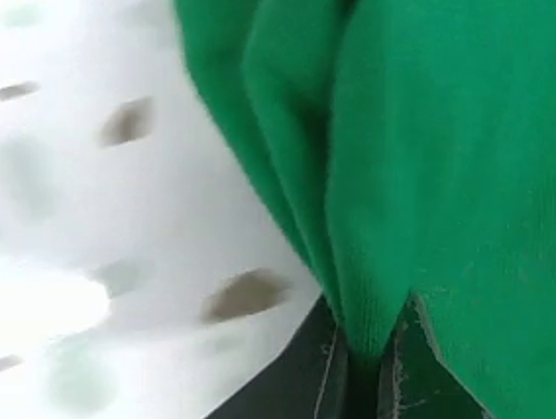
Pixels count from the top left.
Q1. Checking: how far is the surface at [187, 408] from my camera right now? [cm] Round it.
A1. approx. 19 cm

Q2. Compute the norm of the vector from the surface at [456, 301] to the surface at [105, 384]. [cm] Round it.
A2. approx. 8 cm

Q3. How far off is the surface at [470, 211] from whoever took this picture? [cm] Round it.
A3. approx. 17 cm

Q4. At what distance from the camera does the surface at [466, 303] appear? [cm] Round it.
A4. approx. 18 cm

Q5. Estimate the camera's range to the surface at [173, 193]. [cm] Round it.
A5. approx. 17 cm

